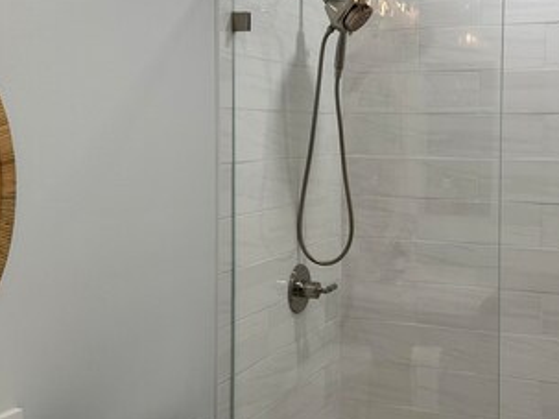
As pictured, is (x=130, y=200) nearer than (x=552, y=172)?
Yes

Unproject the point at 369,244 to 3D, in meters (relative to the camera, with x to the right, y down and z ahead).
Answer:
(0.26, 0.10, 2.34)

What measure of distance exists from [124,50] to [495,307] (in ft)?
3.96

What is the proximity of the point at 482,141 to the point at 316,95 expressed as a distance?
1.60 ft

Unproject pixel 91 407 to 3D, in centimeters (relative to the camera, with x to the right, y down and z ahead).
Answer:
(-43, 46, 197)

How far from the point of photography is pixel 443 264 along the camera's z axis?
7.42 feet

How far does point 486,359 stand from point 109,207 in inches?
43.7

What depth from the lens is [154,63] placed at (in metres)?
2.13

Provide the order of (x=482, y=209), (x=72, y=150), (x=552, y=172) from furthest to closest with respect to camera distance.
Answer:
(x=552, y=172), (x=482, y=209), (x=72, y=150)

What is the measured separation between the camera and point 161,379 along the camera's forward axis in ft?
7.34

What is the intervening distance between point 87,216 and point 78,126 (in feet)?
0.68

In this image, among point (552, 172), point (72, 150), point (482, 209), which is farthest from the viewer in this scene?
point (552, 172)

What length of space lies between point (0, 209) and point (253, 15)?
3.39ft

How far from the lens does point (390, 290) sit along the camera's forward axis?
2.32 meters

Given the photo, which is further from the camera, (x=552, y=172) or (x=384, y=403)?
(x=552, y=172)

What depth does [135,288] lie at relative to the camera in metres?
2.10

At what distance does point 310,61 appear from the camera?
2.30 meters

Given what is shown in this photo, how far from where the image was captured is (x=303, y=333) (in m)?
2.44

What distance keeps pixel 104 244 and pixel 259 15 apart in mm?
840

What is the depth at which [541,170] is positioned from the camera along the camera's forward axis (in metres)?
2.87

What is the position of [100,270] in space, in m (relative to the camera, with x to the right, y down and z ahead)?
(-0.41, 0.14, 1.96)

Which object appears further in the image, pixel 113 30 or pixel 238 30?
pixel 238 30

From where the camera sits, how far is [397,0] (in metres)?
2.19
